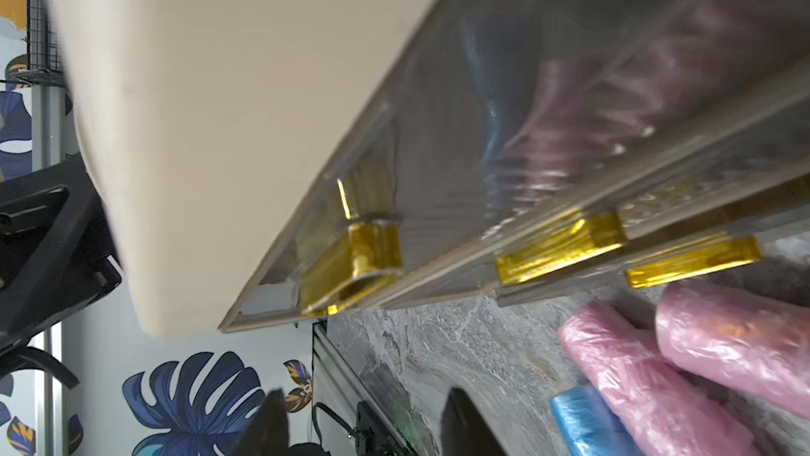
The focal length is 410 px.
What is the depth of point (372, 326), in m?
0.54
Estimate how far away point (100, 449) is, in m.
0.62
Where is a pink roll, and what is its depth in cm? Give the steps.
Position in the image: (696, 443)
Edges: (641, 450), (704, 395)
Apparent size = √((704 - 641)² + (450 - 395)²) = 84 px
Real size ≈ 3.9 cm
Distance from the camera = focal length × real size / apparent size = 410 × 3.9 / 84 = 19.0 cm
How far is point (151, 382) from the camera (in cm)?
64.1
